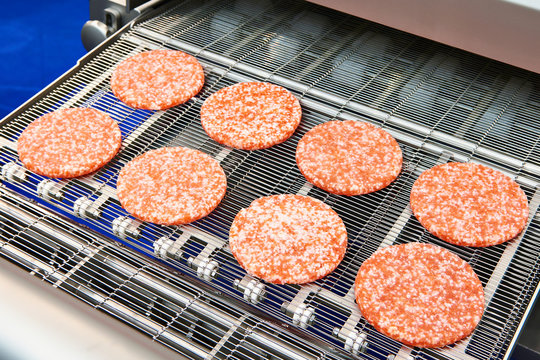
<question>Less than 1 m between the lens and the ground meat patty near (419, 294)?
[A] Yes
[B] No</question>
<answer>[A] Yes</answer>
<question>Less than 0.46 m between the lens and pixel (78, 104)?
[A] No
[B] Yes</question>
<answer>[A] No</answer>
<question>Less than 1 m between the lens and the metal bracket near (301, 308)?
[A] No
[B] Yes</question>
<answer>[B] Yes</answer>
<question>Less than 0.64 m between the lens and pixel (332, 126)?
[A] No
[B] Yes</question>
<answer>[A] No</answer>
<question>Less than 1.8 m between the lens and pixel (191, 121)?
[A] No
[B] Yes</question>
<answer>[B] Yes</answer>
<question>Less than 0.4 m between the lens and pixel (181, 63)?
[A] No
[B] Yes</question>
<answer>[A] No</answer>
